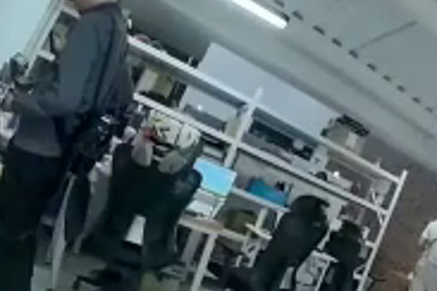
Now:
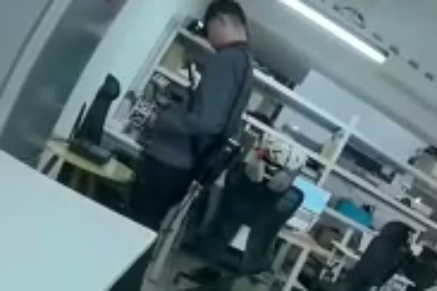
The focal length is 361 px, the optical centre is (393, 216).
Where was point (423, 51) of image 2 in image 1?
[328, 14]
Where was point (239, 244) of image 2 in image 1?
[136, 237]
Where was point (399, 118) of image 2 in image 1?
[307, 87]
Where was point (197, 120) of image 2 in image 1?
[54, 98]
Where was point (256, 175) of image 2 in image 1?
[144, 157]
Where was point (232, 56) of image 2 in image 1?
[96, 19]
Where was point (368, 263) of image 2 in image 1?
[282, 242]
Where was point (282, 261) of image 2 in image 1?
[194, 251]
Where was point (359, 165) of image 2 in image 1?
[270, 142]
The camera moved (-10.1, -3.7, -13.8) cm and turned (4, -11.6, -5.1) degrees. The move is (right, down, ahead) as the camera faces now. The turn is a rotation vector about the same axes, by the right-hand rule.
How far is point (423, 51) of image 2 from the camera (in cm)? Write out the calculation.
Match in image 1: (328, 14)
Lens distortion: too large to triangulate
Depth ≈ 344.4 cm
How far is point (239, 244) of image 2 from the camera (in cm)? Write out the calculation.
Match in image 1: (136, 237)
Lens distortion: too large to triangulate
Depth ≈ 213.9 cm
